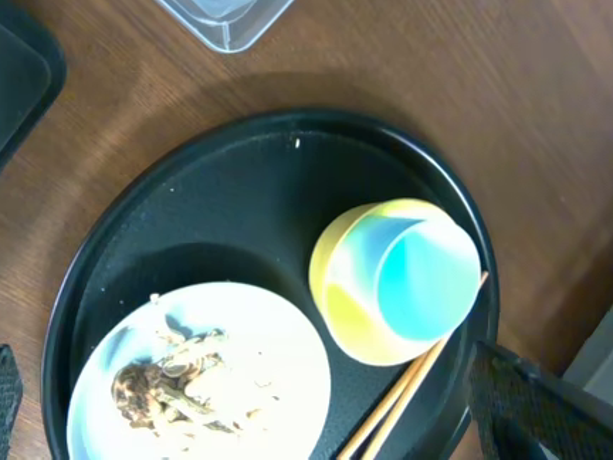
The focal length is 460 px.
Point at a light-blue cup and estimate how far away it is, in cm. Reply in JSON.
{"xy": [413, 270], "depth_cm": 32.8}
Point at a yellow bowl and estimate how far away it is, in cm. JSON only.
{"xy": [363, 337], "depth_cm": 30.5}
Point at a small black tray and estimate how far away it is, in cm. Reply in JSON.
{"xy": [222, 216], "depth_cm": 32.3}
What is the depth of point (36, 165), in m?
0.28
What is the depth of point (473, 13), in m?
0.37
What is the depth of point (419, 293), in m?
0.32
